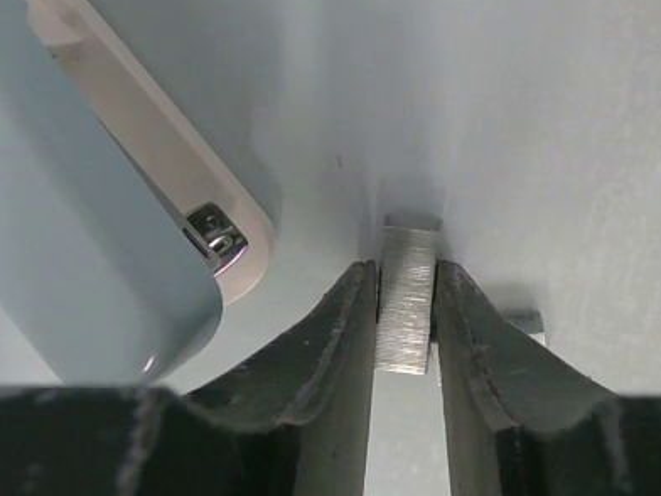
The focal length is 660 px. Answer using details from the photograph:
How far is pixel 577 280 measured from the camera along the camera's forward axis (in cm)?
14.4

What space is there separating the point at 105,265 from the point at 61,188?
14 mm

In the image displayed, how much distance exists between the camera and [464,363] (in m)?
0.09

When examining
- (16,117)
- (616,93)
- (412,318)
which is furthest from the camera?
(412,318)

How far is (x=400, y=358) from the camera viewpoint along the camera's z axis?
15.4cm

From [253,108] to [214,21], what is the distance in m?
0.02

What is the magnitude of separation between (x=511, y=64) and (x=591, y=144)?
24 millimetres

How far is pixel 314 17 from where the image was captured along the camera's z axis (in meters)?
0.14

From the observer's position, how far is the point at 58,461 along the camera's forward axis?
35 mm

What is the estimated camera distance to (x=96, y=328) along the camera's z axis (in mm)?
113

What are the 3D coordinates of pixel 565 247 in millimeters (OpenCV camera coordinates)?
(52, 0, 142)

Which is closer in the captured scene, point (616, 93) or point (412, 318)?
point (616, 93)

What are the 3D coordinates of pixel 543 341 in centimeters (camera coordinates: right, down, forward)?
(4.9, 2.1, 14.8)

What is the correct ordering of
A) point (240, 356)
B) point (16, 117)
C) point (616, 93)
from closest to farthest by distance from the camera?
1. point (16, 117)
2. point (616, 93)
3. point (240, 356)

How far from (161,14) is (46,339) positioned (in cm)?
7.1

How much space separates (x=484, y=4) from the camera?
12.7 centimetres

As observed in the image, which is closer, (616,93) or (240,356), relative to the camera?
(616,93)

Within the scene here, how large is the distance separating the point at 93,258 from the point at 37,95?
0.03 meters

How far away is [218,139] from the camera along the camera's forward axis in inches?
5.92

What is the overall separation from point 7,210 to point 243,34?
0.06 metres

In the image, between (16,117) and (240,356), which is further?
(240,356)

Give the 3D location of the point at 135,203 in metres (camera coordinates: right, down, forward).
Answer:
(-0.032, -0.008, 0.114)

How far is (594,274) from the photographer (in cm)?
14.2
